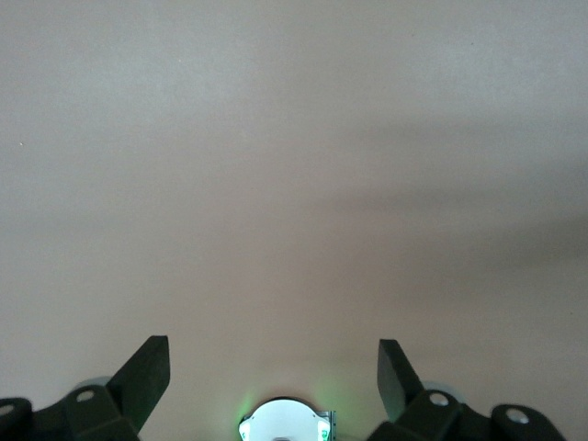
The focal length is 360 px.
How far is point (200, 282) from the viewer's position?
0.639m

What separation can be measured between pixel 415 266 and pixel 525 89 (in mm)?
323

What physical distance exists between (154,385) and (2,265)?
0.683m

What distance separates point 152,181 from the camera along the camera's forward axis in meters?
0.577

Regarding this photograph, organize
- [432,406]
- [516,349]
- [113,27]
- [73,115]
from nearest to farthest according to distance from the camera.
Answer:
[432,406]
[113,27]
[73,115]
[516,349]

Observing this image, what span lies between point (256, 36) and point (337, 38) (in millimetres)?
116

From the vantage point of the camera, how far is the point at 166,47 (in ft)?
1.674

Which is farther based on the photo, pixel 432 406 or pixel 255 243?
pixel 255 243

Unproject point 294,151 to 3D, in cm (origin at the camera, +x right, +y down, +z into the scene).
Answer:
(-0.4, -11.5, 56.1)

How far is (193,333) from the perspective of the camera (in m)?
0.676

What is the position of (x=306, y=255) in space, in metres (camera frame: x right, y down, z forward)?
(0.017, 0.055, 0.622)

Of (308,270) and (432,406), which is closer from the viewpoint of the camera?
(432,406)

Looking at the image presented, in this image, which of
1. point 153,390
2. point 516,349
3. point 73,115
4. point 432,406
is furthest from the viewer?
point 516,349

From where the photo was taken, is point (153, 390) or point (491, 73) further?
point (491, 73)

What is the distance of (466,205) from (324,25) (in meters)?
0.360

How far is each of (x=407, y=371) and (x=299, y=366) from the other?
0.624 m

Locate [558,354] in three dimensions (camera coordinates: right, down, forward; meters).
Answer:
(0.515, 0.256, 0.695)

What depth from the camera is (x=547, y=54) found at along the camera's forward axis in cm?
51.4

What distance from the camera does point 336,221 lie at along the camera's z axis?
601 millimetres

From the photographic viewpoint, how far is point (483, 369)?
0.709m

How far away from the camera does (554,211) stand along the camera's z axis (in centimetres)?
59.5

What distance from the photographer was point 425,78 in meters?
0.525

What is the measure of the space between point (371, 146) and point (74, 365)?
703 mm
